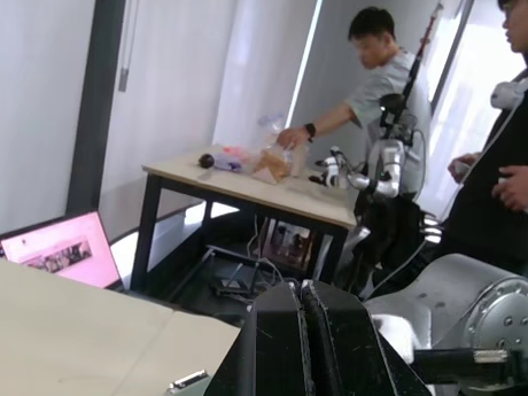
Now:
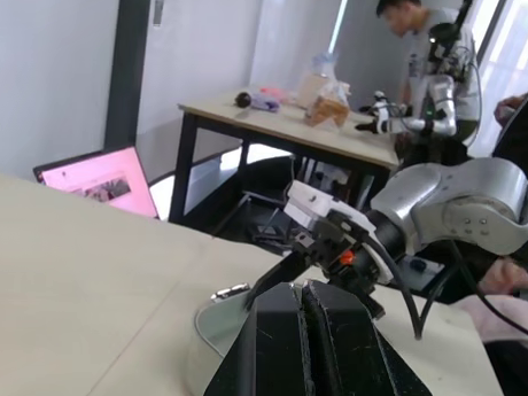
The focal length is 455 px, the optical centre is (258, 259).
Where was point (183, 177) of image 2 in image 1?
[146, 234]
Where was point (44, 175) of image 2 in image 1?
[3, 243]
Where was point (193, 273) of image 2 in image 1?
[153, 351]
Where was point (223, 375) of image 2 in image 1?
on the gripper
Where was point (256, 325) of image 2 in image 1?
on the gripper
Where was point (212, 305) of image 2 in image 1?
out of view
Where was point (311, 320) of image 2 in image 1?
on the gripper
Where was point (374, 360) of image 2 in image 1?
on the gripper
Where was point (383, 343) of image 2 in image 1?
on the gripper
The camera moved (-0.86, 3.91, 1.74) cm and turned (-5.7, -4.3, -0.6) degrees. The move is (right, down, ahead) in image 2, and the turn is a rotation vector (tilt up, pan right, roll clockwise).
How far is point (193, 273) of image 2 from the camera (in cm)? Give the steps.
In image 1: (153, 351)
Lens distortion: small
With the camera's turn undone = (153, 351) rotated by (5.7, 4.3, 0.6) degrees = (189, 303)
Shift in y = 303 - 273 = 30 px
Pixels from centre = 303 - 259 = 44 px
Depth = (focal length * move down - pixels from centre * move ahead) / shift = (455 * 3.91 - 44 * 1.74) / 30 = (1779.05 - 76.56) / 30 = 1702.49 / 30 = 56.7 cm
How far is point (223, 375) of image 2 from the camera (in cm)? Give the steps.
In image 1: it moves with the camera, so can't triangulate
Depth by eye: about 6.8 cm
